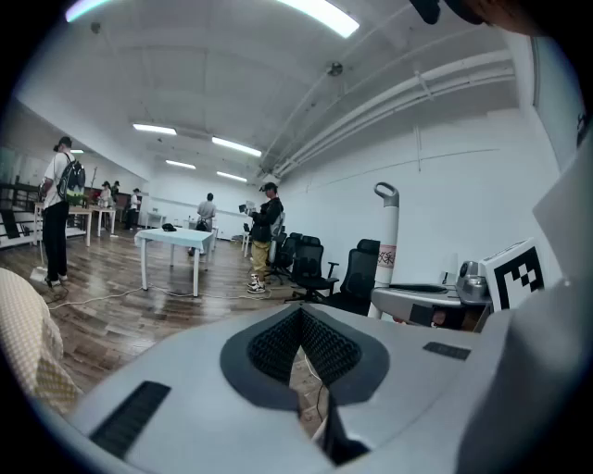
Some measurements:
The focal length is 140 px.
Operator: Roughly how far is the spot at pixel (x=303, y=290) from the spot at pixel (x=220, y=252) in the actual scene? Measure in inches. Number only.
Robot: 119.5
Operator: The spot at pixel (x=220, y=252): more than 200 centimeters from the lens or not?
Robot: yes
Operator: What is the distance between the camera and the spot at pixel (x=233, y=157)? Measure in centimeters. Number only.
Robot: 456.0
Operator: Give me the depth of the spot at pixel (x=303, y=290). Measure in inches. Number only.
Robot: 102.1
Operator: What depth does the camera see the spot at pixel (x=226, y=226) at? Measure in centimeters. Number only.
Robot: 607.6
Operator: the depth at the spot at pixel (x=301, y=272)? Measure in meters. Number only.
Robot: 2.155
